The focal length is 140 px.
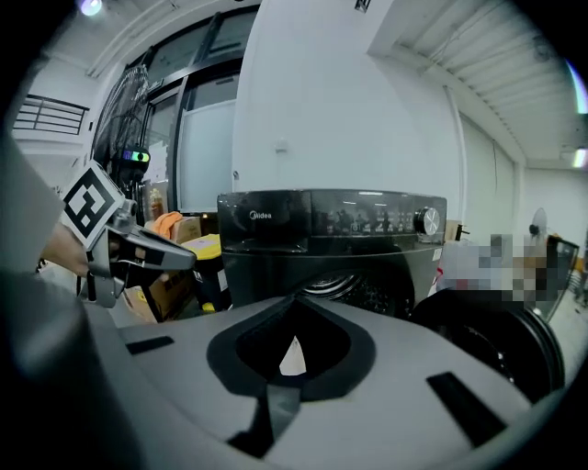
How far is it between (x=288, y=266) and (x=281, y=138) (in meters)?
0.987

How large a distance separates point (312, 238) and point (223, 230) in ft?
0.631

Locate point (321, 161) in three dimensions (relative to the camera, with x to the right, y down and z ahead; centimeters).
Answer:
(18.0, -49.2, 95.5)

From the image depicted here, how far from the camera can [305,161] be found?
3.135ft

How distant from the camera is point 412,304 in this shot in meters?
0.320

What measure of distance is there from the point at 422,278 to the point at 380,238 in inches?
8.31

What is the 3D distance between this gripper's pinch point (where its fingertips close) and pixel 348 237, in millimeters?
199

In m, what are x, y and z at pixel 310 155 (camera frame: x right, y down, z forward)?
(0.099, -0.531, 0.948)

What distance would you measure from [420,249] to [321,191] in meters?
0.288

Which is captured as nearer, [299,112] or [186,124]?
[299,112]

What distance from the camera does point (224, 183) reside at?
128.8cm

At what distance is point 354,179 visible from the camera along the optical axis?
0.979 meters

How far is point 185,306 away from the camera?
861 mm

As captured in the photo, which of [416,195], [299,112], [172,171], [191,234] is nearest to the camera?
[416,195]

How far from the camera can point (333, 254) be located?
0.904 feet

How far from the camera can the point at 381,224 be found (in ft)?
0.864

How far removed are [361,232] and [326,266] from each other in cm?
10.0

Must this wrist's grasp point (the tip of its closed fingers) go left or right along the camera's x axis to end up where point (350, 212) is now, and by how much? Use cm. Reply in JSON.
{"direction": "right", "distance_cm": 11.2}

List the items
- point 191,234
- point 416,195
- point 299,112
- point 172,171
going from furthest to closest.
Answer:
1. point 172,171
2. point 191,234
3. point 299,112
4. point 416,195

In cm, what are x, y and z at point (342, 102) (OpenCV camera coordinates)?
(36.6, -100.8, 85.8)

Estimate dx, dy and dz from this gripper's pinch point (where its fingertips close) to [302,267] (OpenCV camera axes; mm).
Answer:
(20, 29, 178)

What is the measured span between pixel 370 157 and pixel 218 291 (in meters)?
1.460

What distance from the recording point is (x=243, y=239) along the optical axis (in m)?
0.282

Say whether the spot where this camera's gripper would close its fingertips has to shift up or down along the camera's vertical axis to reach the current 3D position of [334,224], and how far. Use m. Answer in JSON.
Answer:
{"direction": "up", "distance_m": 0.061}

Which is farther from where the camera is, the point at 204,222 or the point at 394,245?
the point at 204,222

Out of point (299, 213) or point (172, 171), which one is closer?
point (299, 213)

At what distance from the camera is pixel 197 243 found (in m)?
0.807
